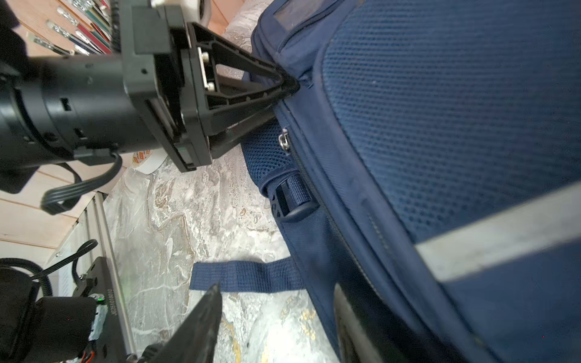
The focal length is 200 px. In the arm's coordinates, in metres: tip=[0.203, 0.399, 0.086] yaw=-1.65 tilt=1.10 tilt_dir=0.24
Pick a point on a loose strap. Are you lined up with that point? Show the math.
Loose strap: pixel (239, 276)
Spot straight below the gripper: (317, 297)
Gap right in the image: about -0.077 m
Gap up in the image: about 0.019 m
Image right, in the arm's axes = (cos(yaw), sin(yaw)) = (cos(-1.65), sin(-1.65)) = (-0.079, -0.997)
Image up, in the arm's axes = (-sin(yaw), cos(yaw)) = (0.997, -0.079)
Move = gap right * image right + gap up * image up = -0.077 * (-0.079, -0.997) + 0.019 * (0.997, -0.079) = (0.025, 0.075) m
Goal = tip + move = (0.203, 0.399) + (0.025, 0.075) = (0.228, 0.474) m
Distance to move = sqrt(0.025^2 + 0.075^2) = 0.079 m
Lined up (within 0.02 m)? 0.079 >= 0.02, so no
